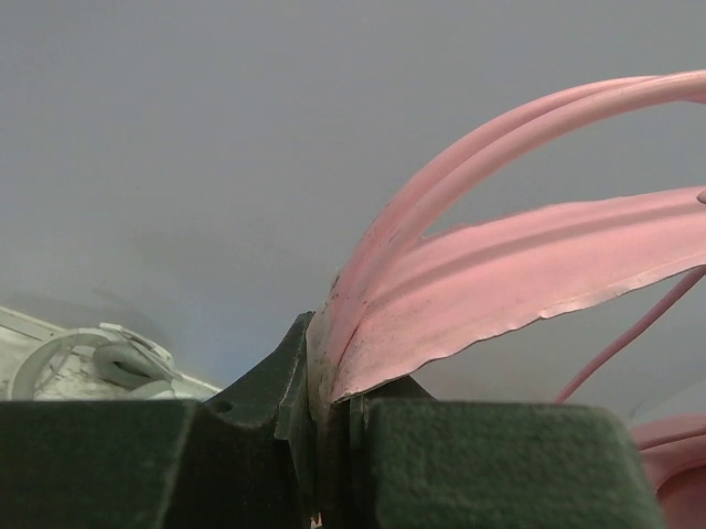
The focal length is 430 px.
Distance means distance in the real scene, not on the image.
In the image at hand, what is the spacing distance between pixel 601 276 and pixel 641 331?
73.5 cm

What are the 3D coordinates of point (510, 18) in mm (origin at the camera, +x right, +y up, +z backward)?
(150, 245, -417)

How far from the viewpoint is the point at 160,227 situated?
0.572 m

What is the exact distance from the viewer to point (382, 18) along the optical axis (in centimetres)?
41.7

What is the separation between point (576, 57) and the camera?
0.437 meters

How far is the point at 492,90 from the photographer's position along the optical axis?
45.8 cm

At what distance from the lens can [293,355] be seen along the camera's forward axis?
0.101 meters

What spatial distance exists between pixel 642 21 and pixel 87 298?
0.780 metres

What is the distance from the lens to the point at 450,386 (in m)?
0.780

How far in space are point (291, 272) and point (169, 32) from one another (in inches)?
12.64

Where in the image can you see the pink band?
(485, 277)

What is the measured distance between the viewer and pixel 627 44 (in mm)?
429

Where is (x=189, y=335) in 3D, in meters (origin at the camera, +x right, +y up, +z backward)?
(-0.273, -0.107, -0.702)

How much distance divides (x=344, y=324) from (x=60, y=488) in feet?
0.244

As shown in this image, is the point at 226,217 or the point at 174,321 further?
the point at 174,321

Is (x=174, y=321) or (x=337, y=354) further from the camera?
(x=174, y=321)

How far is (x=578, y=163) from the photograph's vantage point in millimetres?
505

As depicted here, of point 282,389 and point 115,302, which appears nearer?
point 282,389
